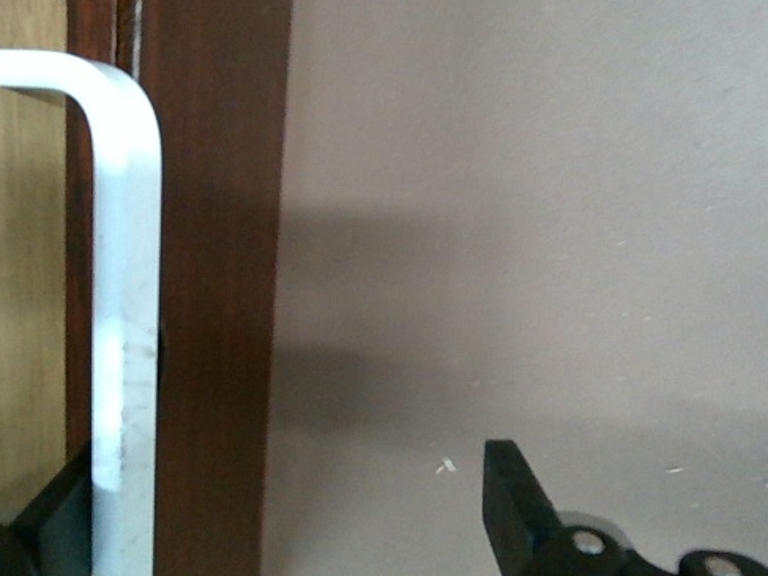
[request] Which way is the handle at pixel [119, 111] from the hand, and how far along each of the hand's axes?
[reply] left: 3.2 cm; up: 9.1 cm; back: 4.1 cm
